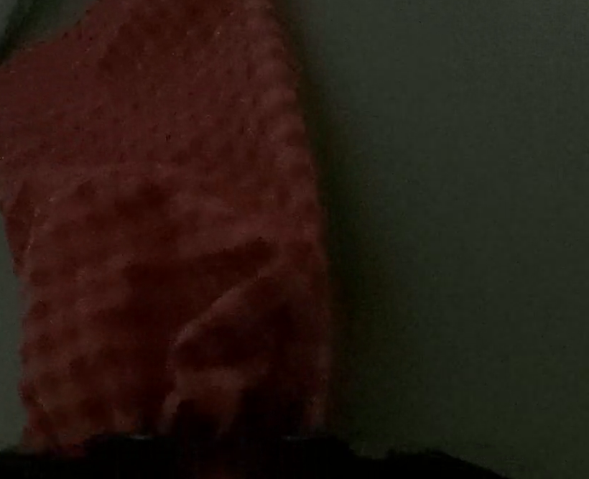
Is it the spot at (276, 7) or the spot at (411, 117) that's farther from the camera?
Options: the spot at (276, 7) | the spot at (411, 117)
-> the spot at (276, 7)
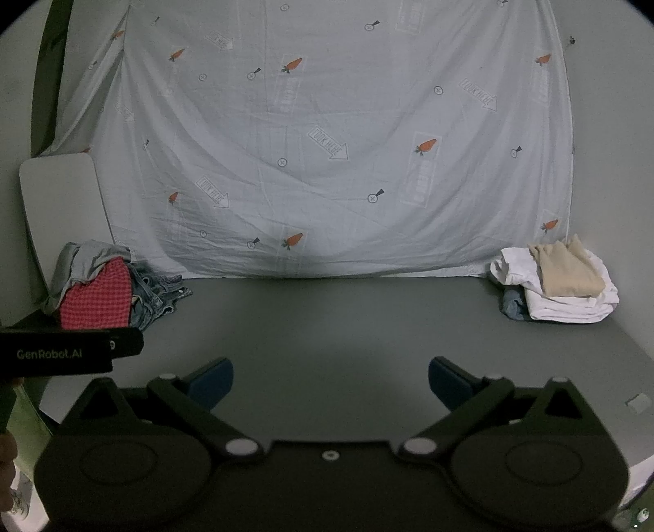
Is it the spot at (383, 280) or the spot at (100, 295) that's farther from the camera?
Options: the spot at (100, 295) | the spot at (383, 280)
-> the spot at (383, 280)
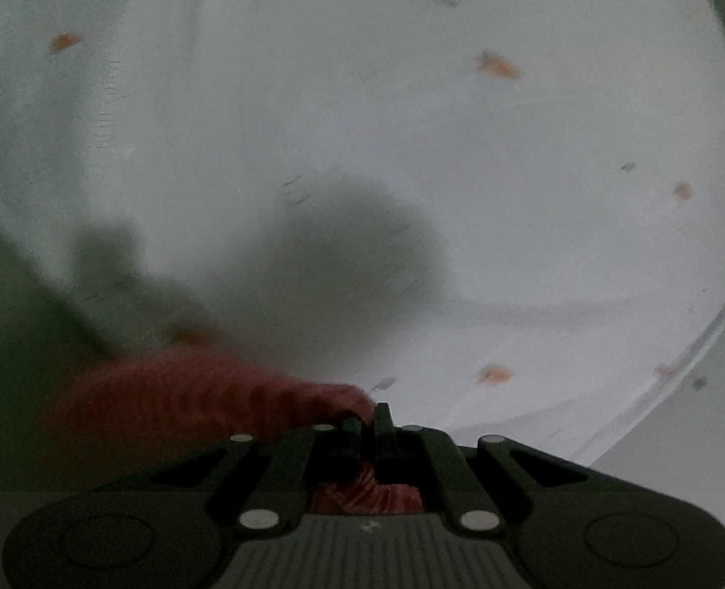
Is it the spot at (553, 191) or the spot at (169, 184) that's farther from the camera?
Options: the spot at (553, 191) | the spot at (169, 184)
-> the spot at (553, 191)
